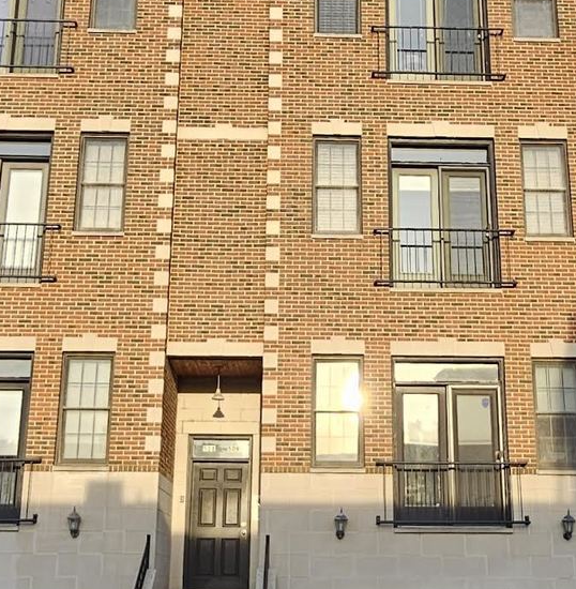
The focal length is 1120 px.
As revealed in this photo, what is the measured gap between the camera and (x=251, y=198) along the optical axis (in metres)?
17.1

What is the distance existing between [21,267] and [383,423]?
18.9 feet

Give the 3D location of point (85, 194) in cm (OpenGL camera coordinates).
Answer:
(-308, 152, -1678)

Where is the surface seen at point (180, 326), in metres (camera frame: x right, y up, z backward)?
(-1.58, -0.46, -16.44)

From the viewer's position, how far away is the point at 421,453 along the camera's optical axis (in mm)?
16186

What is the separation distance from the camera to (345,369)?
1639 centimetres

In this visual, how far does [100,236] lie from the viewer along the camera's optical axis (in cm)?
1648

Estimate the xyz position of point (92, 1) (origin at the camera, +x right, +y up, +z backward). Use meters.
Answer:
(-3.13, 4.70, -17.59)

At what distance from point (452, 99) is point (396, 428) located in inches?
206

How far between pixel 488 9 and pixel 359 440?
7.25 meters

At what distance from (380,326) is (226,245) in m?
2.59

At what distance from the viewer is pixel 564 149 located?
17.5 m

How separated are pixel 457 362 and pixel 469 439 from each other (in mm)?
1111

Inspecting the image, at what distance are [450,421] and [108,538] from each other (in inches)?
200

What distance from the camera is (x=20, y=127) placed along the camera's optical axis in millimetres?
16848

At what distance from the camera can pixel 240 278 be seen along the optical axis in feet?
55.0

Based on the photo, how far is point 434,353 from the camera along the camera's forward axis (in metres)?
16.4

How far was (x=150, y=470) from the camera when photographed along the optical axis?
15527mm
